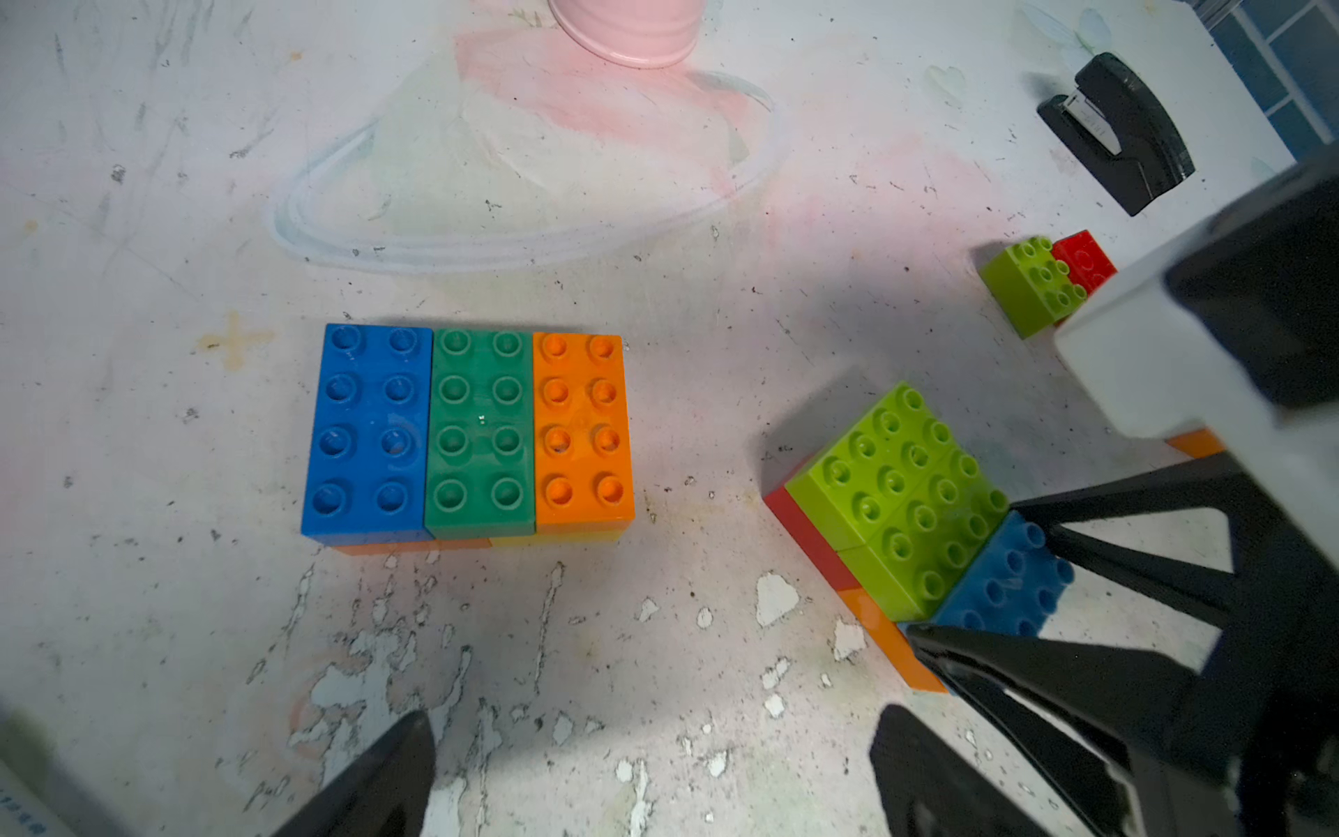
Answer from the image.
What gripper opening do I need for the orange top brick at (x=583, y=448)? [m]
0.030

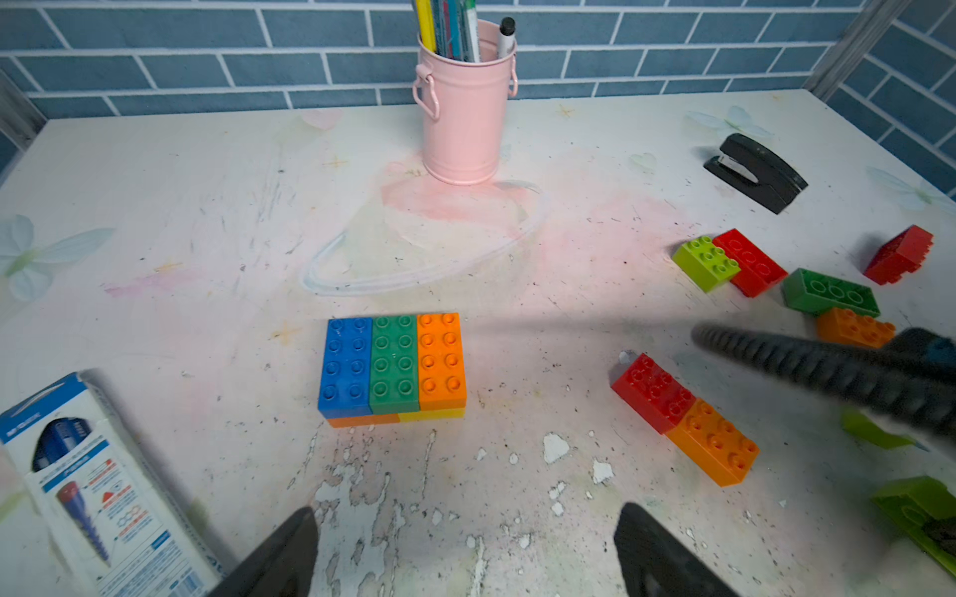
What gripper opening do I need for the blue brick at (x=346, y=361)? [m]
0.032

